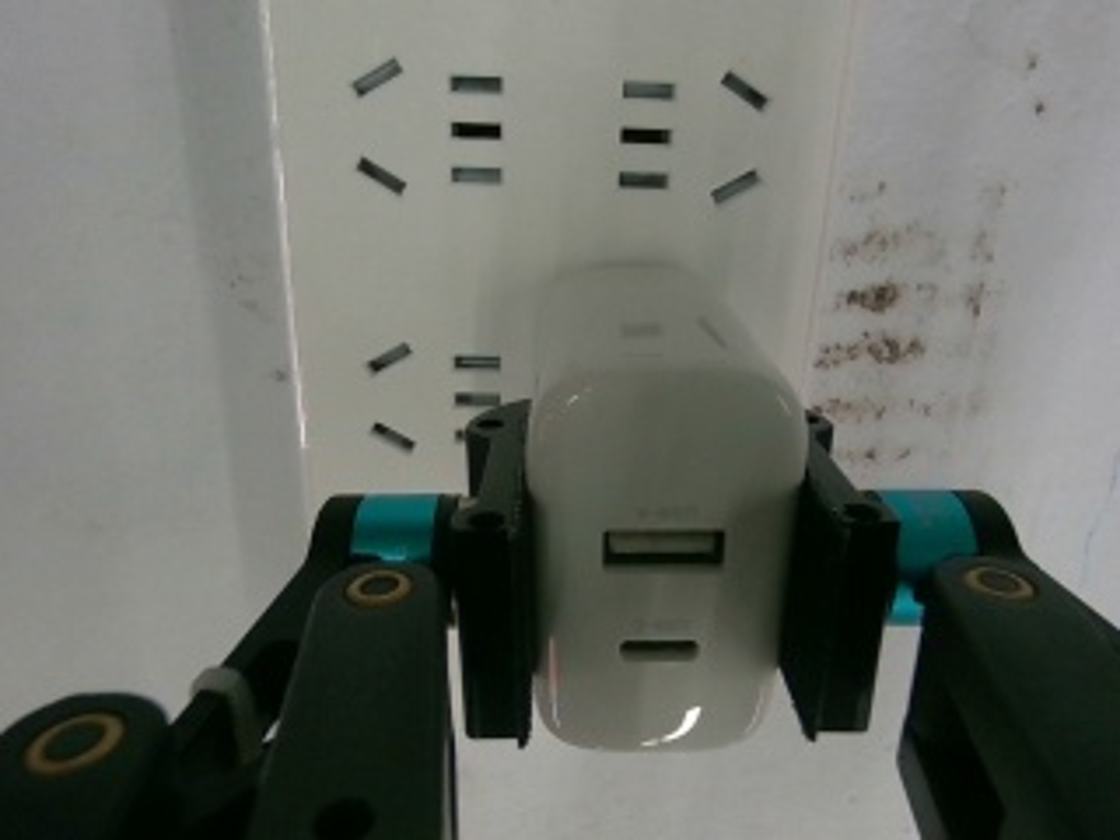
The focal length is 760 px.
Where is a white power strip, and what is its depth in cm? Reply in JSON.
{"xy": [530, 138], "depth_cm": 11.2}
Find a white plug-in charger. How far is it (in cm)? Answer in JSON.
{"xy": [670, 421], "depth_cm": 7.8}
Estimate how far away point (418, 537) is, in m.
0.083
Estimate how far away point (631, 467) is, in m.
0.080
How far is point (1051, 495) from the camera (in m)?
0.168
